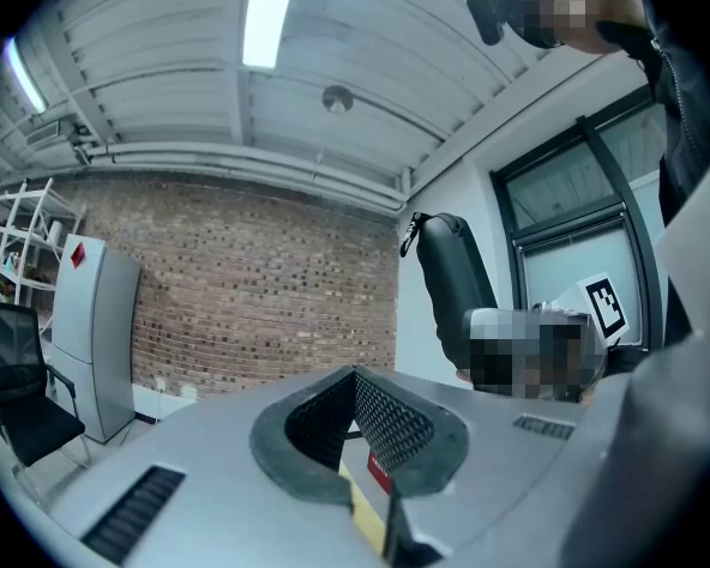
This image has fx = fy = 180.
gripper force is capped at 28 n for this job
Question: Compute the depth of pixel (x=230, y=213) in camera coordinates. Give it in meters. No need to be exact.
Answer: 1.5 meters

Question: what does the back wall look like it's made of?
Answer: brick

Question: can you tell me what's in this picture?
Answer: a fisheye view from a gripper in a room with a patterned wall, a fridge and a chair on the left, and a dark elongated case held up near a window on the right.

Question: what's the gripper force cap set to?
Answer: 28 n

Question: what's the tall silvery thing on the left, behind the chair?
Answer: a fridge

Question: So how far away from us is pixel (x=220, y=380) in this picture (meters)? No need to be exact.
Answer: 1.3 meters

